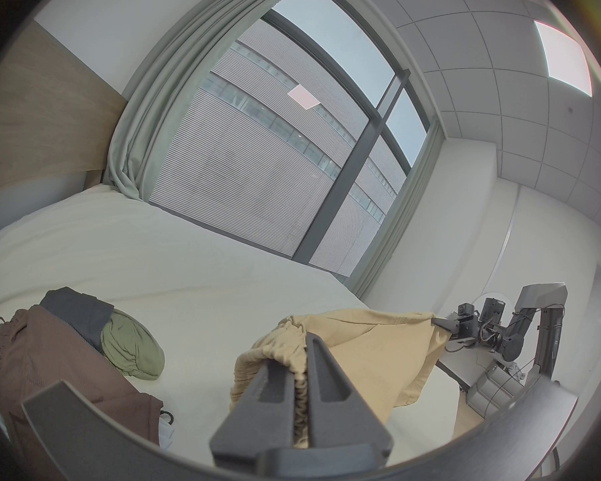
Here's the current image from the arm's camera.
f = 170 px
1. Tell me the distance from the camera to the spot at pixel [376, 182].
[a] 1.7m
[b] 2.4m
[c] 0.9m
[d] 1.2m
[a]
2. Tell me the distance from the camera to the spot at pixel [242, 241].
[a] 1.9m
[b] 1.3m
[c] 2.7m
[b]
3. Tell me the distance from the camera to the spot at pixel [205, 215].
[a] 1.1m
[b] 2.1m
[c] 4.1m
[a]
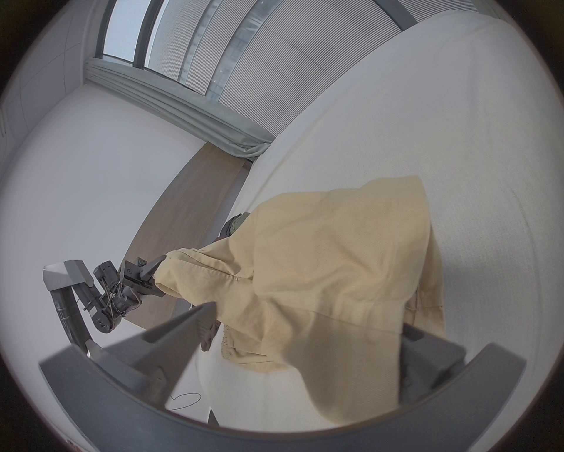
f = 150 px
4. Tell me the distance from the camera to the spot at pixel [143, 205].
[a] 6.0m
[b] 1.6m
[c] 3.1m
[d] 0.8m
[d]
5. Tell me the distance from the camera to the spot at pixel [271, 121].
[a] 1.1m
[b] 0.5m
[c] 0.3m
[a]
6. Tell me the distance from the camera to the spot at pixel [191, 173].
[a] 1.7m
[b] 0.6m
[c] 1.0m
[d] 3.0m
[c]
